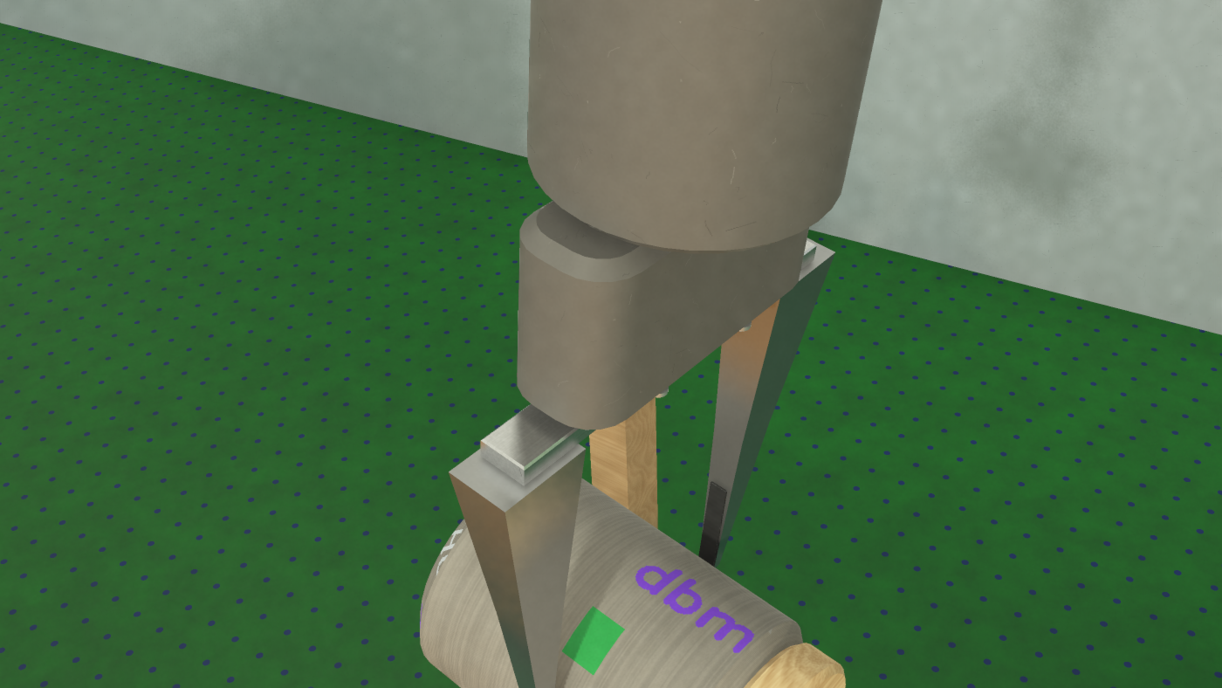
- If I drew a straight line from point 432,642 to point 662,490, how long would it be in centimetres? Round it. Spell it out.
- one hundred sixty centimetres
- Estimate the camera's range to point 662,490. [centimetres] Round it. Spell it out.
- two hundred centimetres
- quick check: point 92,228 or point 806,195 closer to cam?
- point 806,195
